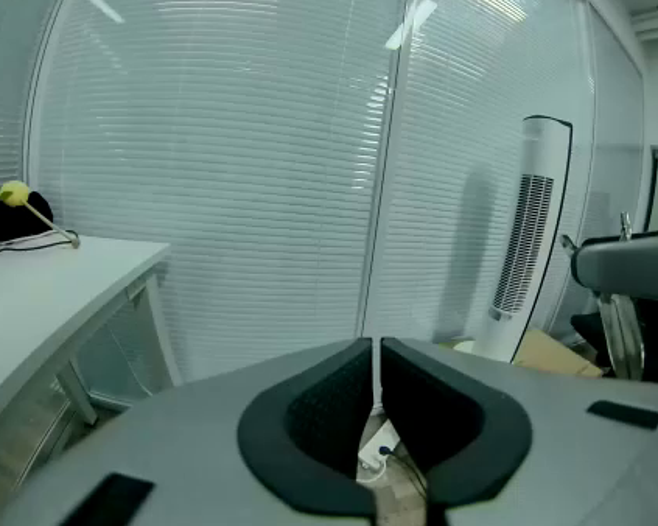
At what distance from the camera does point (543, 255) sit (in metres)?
0.506

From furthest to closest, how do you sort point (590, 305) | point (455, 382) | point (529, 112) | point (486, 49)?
point (590, 305)
point (529, 112)
point (486, 49)
point (455, 382)

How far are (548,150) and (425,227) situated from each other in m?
0.443

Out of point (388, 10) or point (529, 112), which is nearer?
point (388, 10)

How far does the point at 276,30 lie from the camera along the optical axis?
1.487ft

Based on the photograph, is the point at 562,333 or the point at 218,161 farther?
the point at 562,333

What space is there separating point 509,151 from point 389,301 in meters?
0.720

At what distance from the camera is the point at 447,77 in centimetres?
53.1

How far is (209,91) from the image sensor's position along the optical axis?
49.9 centimetres

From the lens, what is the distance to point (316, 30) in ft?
1.515

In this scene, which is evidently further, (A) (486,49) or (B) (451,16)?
(A) (486,49)

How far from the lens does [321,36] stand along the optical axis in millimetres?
470

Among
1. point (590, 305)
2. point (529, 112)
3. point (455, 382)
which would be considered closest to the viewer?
point (455, 382)

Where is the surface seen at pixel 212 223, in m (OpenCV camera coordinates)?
(-0.322, -0.101, 0.625)

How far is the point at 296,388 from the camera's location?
0.071 metres

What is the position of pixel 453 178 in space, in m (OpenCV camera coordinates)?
(0.400, -0.273, 0.656)

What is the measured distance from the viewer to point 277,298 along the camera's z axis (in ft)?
2.388

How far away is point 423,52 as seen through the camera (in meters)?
0.497

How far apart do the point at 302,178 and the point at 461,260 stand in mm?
622

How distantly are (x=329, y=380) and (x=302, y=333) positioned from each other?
0.738m

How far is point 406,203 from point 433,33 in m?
0.568

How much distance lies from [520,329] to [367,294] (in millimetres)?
518

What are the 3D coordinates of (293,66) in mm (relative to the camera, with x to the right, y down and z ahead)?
(-117, -510, 498)
